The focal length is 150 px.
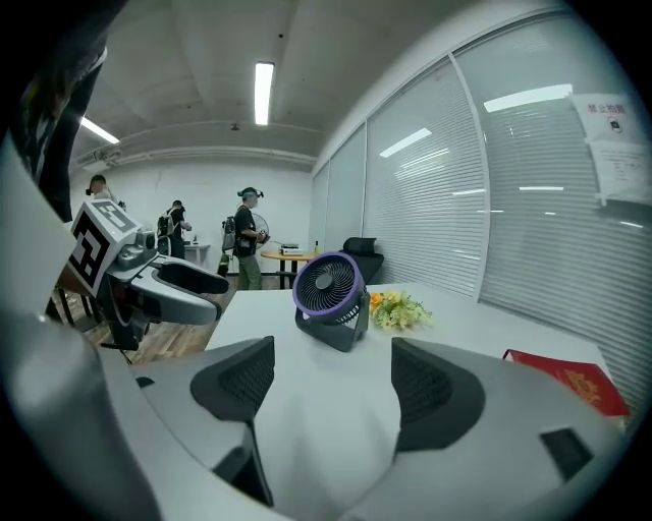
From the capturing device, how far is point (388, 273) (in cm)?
118.2

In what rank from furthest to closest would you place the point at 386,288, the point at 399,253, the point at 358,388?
1. the point at 399,253
2. the point at 386,288
3. the point at 358,388

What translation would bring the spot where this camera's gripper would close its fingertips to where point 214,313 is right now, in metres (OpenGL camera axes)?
(-0.100, 0.007, -0.017)

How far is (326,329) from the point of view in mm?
369

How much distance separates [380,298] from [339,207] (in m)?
1.853

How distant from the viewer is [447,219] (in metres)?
0.722

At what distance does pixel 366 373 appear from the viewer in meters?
0.237

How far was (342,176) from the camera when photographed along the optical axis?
1.947m

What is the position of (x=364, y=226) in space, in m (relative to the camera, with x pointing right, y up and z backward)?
(0.364, 0.388, -1.498)

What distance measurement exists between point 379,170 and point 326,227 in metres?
1.360

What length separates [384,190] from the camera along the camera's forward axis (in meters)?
1.209

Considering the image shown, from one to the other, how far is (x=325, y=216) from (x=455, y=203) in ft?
6.752

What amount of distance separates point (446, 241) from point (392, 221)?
480 mm

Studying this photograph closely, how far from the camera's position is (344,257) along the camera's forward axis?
1.079 feet

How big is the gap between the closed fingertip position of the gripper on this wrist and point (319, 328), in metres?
0.281

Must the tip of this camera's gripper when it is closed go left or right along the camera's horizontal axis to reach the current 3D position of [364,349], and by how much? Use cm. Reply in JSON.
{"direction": "right", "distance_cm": 8.6}

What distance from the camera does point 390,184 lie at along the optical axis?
1137 mm

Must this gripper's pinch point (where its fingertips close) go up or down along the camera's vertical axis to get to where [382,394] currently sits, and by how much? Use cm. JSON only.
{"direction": "down", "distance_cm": 14.9}

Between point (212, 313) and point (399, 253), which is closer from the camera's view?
point (212, 313)

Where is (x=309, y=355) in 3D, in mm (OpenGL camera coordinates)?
(-37, -179, -279)

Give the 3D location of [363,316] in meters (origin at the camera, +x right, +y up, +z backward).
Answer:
(0.073, -0.108, -0.308)

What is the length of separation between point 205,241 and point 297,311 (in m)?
3.700

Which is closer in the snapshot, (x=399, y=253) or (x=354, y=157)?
(x=399, y=253)

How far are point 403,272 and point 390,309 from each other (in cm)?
72.8

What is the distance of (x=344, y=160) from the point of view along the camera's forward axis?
187.8 cm

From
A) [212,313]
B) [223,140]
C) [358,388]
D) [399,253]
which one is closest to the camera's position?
[212,313]

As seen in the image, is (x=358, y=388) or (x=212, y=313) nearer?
(x=212, y=313)
